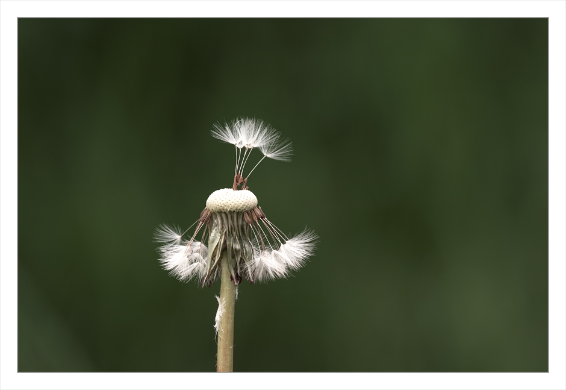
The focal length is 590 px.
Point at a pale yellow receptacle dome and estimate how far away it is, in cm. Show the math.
Pixel: (231, 201)
Endpoints: (206, 202), (257, 199)
Span in the image = sqrt((257 - 206)^2 + (202 - 199)^2) = 51 px
Physical span ≈ 1.1 cm
Depth = focal length * physical span / span in the image = 590 * 1.1 / 51 = 12.7 cm
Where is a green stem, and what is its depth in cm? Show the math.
Pixel: (226, 319)
Endpoints: (226, 252), (226, 371)
Span in the image = 371 - 252 = 119 px
Physical span ≈ 2.6 cm
Depth = focal length * physical span / span in the image = 590 * 2.6 / 119 = 12.9 cm
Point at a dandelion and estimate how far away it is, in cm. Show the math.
Pixel: (236, 234)
Endpoints: (218, 369), (258, 120)
Span in the image = sqrt((258 - 218)^2 + (369 - 120)^2) = 252 px
Physical span ≈ 5.9 cm
Depth = focal length * physical span / span in the image = 590 * 5.9 / 252 = 13.8 cm
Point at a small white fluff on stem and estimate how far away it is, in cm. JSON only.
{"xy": [218, 314], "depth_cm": 13.3}
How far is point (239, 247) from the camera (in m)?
0.13
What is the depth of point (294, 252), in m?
0.15
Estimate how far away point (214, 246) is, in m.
0.13
